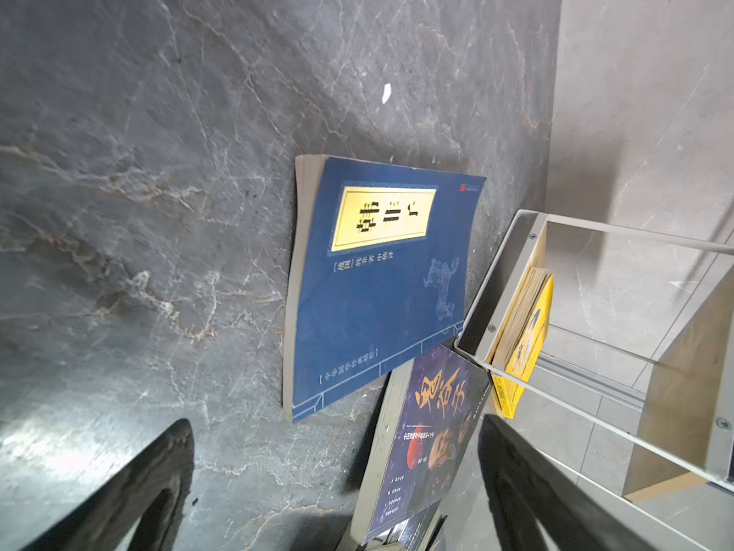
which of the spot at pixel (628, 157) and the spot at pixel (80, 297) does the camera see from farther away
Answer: The spot at pixel (628, 157)
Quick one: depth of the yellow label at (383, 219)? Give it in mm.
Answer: 175 millimetres
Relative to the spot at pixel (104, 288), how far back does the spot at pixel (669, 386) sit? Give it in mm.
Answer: 337 millimetres
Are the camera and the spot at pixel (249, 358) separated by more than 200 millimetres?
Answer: No
